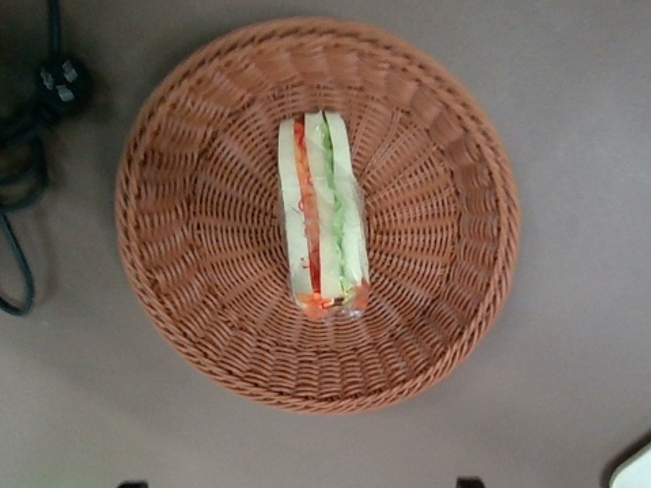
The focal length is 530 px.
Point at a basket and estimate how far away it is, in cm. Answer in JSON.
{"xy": [196, 314], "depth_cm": 42.0}
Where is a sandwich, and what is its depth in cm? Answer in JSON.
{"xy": [322, 218], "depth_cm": 36.5}
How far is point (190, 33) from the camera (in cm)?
38.3
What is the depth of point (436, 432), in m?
0.50
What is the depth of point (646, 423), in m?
0.50
